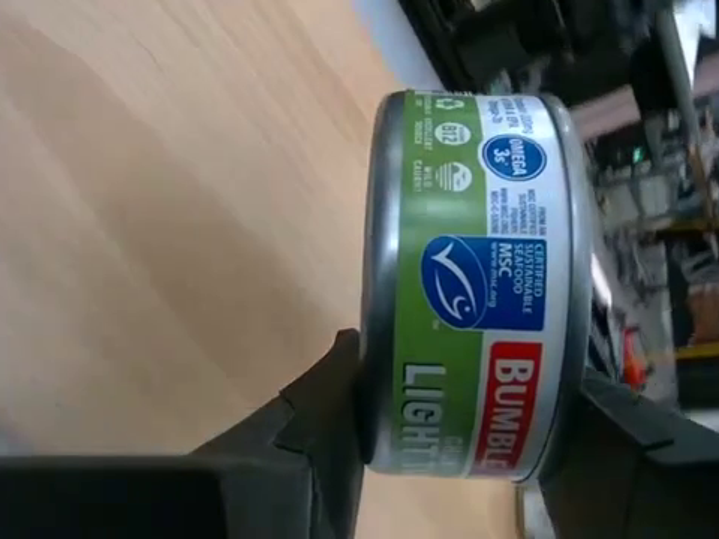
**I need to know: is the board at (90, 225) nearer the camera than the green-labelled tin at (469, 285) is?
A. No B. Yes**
A

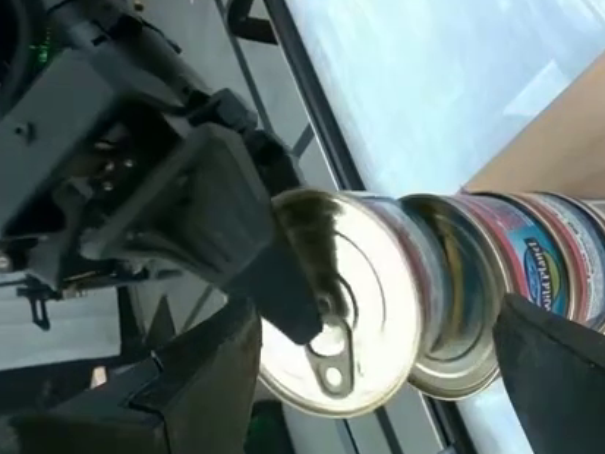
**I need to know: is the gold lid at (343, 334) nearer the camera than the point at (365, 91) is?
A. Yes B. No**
A

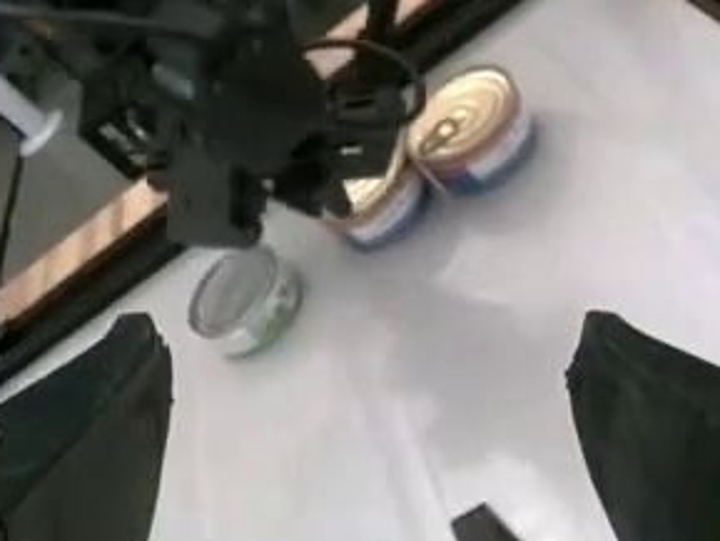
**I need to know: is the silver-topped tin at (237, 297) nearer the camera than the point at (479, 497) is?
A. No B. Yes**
A

